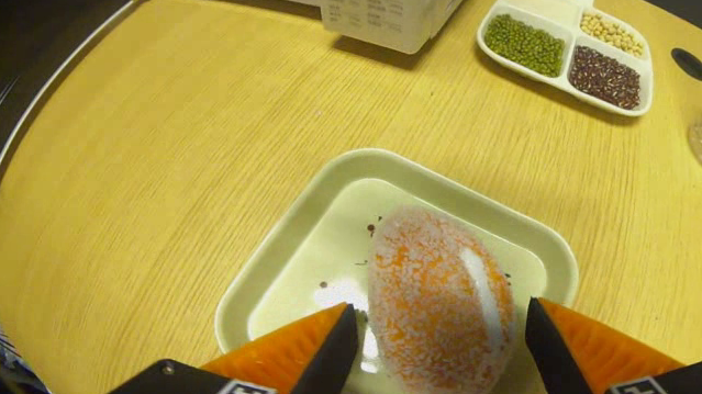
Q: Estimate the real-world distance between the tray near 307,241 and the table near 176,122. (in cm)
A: roughly 14.6 centimeters
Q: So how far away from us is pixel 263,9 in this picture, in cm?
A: roughly 28.2 centimeters
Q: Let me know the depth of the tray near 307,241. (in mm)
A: roughly 184 millimeters
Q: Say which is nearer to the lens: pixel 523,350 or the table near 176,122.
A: pixel 523,350
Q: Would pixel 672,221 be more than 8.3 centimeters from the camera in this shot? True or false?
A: true
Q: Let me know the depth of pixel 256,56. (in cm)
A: roughly 25.3 centimeters
